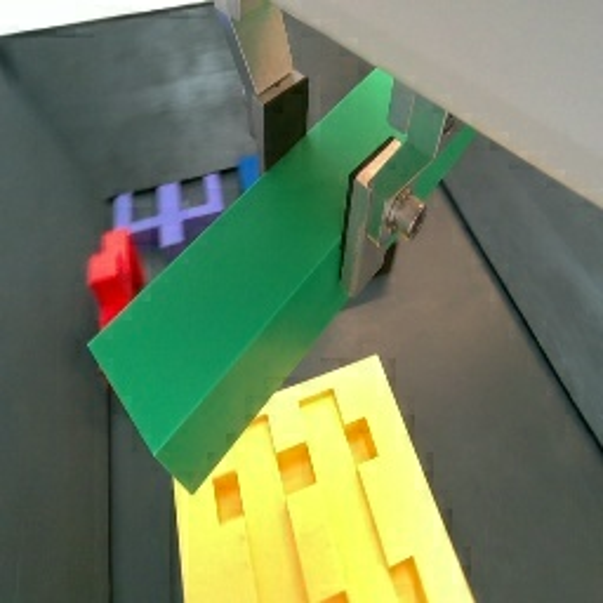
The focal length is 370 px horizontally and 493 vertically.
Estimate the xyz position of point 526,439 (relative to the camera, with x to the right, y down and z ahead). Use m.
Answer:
(0.269, 0.117, 0.423)

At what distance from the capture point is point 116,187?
59.2 centimetres

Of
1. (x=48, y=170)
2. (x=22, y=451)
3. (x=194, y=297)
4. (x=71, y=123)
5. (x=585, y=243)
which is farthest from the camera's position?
(x=71, y=123)

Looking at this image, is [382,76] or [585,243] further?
[585,243]

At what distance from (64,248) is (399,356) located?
452 mm

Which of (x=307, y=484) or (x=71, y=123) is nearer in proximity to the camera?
(x=307, y=484)

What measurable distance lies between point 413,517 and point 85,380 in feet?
1.214

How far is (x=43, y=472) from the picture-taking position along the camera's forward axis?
1.136 ft

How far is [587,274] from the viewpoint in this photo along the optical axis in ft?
1.494

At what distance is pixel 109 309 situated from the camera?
16.56 inches

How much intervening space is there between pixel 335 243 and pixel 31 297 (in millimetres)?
430

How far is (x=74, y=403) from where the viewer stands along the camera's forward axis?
400 millimetres

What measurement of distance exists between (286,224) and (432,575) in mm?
296

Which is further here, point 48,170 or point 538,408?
point 48,170

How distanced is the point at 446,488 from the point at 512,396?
0.426 feet

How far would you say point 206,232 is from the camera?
125 mm

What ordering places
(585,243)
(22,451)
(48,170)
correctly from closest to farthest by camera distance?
(22,451), (585,243), (48,170)

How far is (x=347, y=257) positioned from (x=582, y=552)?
0.420 meters

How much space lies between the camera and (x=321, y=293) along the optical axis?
0.416 ft

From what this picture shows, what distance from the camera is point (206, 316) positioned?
110 millimetres

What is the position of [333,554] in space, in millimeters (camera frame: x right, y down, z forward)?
(34, 164, 320)

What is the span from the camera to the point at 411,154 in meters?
0.107

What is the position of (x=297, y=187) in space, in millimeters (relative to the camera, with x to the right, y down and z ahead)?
(1, -31, 132)
